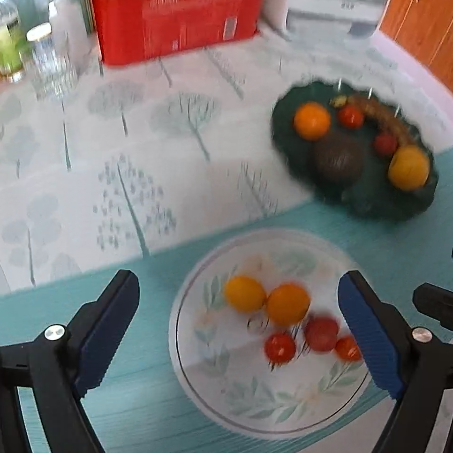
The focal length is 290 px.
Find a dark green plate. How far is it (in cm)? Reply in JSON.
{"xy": [371, 196], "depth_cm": 32.0}
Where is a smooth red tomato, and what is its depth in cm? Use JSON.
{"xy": [347, 348], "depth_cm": 21.5}
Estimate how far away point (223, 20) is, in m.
0.42
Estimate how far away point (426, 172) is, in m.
0.30
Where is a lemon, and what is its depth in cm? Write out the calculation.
Location: (243, 293)
Endpoints: (232, 306), (258, 280)
Apparent size = sqrt((258 - 232)^2 + (306 - 280)^2) = 37 px
Real size ≈ 3.1 cm
Depth = focal length * real size / apparent size = 290 * 3.1 / 37 = 24.3 cm
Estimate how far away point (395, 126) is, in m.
0.35
